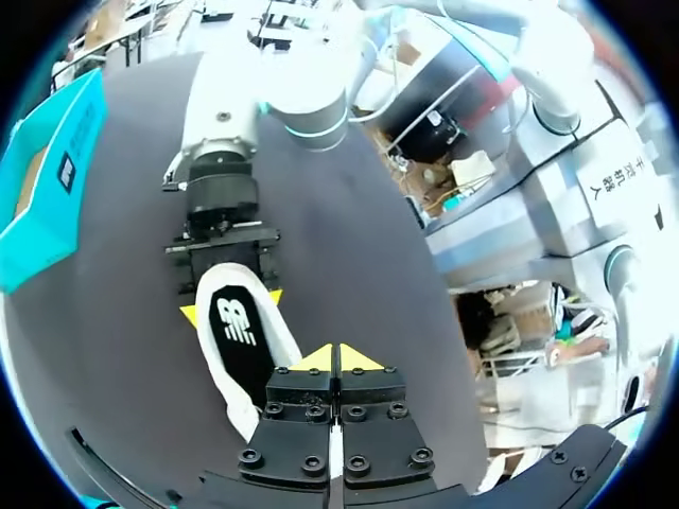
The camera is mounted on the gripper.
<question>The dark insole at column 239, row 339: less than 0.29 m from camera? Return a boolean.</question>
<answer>True</answer>
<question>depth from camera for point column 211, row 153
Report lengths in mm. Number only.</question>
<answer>188</answer>
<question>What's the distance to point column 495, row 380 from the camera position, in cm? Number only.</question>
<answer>75.1</answer>
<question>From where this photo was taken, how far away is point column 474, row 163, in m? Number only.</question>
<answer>1.561</answer>
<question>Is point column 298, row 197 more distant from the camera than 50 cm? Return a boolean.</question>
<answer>False</answer>
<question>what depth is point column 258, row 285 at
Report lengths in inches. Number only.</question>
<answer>7.6</answer>
